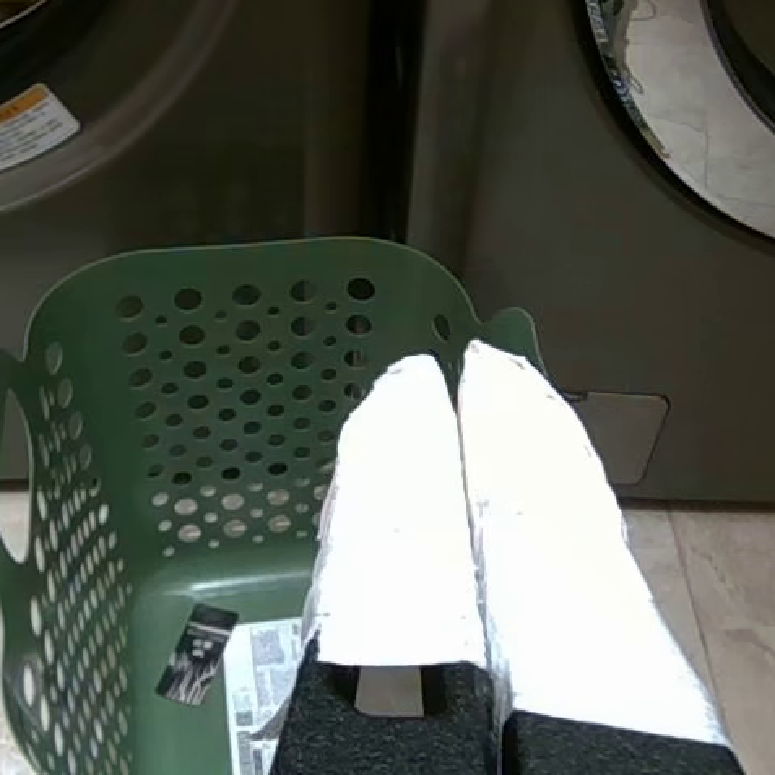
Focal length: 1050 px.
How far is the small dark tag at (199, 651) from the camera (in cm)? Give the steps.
Physical size ≈ 8.3 cm
Opposite edges: (178, 701), (219, 609)
Size in the image = √((219 − 178)² + (701 − 609)²) = 101 px
Distance = focal length × physical size / size in the image = 1050 × 8.3 / 101 = 86.3 cm
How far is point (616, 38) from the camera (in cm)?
62.3
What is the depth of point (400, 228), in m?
0.778
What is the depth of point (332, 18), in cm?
66.3
